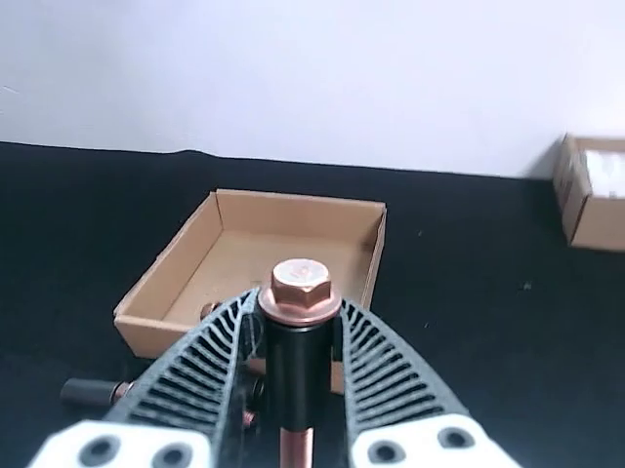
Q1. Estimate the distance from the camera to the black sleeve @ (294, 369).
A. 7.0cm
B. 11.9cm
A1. B

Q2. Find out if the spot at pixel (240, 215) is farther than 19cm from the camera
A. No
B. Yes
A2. B

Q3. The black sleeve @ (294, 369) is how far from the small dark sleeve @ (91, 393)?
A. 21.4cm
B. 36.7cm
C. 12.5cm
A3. A

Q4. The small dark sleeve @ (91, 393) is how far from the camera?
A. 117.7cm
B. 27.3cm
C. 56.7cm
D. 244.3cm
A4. B

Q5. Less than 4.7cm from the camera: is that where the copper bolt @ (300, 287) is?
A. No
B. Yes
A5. A

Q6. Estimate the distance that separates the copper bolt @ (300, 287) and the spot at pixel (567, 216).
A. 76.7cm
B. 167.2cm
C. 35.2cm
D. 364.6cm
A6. C

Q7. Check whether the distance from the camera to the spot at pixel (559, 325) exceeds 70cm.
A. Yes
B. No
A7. B

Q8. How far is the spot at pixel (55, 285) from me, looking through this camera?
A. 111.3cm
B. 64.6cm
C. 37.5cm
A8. C

